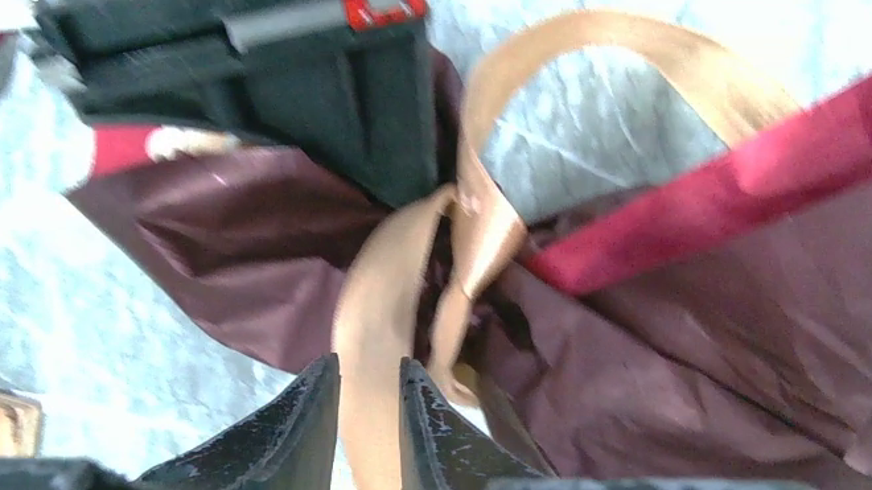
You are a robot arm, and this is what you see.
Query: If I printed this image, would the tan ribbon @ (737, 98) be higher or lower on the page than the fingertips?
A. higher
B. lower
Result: A
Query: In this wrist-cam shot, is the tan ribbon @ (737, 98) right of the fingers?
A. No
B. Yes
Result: B
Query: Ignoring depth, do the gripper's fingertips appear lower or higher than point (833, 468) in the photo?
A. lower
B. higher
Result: B
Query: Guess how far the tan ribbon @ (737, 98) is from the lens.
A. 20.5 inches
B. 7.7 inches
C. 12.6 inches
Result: B
